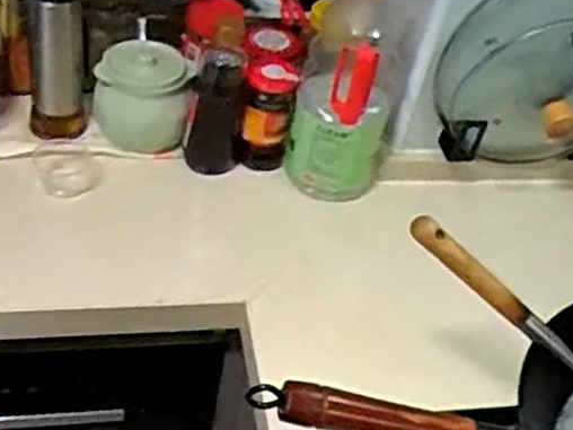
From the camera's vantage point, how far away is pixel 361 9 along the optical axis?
34.18 inches

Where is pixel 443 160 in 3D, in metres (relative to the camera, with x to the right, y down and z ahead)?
(0.206, -0.071, 1.053)

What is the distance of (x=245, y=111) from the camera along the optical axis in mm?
965

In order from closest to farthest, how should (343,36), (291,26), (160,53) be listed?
(343,36), (160,53), (291,26)

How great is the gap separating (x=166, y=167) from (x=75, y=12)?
0.250 meters

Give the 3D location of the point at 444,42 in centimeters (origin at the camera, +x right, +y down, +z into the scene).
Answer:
(18.5, -20.1, 93.5)

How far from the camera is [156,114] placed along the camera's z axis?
1.010 metres

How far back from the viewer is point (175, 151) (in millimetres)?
1029

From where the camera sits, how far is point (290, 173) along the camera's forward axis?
3.319 ft

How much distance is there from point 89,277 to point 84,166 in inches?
5.29

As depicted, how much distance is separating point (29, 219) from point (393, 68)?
471 mm

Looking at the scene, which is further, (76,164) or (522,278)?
(522,278)

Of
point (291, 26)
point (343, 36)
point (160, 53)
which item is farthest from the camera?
point (291, 26)

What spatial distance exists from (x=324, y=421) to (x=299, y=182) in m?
0.476

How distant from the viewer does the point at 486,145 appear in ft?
3.379

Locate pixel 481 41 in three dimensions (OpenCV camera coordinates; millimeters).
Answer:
(223, -199, 920)

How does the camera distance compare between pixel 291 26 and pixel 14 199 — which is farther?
pixel 291 26

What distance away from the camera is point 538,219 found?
1.134m

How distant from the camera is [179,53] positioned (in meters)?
0.982

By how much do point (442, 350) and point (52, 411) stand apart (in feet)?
1.568

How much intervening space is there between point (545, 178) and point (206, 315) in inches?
20.37

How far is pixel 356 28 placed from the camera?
88.7cm

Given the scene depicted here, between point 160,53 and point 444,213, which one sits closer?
point 160,53
